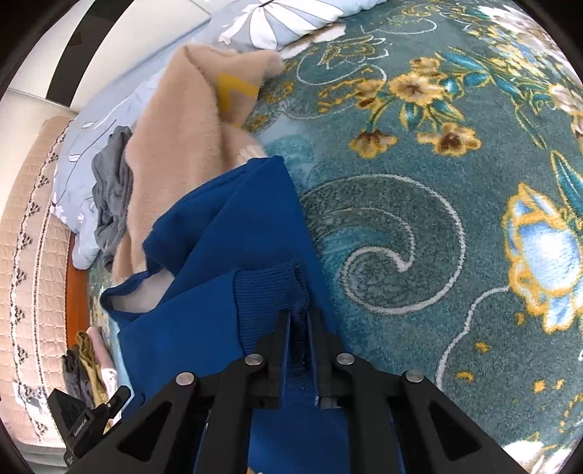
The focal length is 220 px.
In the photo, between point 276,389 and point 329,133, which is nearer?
point 276,389

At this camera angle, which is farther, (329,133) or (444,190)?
(329,133)

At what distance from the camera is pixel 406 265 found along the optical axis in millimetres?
113

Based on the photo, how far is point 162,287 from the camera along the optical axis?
20.0 cm

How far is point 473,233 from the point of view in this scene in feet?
0.30

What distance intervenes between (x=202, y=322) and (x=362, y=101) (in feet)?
0.67

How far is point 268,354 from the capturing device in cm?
8.0

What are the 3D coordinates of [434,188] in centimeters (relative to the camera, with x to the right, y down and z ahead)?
(8.2, -4.0, 10.8)

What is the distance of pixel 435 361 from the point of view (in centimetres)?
9.3

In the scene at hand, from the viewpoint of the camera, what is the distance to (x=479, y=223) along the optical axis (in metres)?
0.09

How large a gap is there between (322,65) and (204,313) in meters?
0.26

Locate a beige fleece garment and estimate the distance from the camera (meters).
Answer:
(175, 138), 0.194 meters

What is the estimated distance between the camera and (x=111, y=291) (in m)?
0.20

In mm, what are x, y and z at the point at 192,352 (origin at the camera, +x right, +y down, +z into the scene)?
(-74, 70, 140)

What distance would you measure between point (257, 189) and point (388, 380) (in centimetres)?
12.6

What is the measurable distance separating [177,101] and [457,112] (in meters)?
0.27

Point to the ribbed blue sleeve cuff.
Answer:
[269, 291]

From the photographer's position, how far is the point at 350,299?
12.7 centimetres

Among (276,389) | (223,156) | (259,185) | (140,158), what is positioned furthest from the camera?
(140,158)
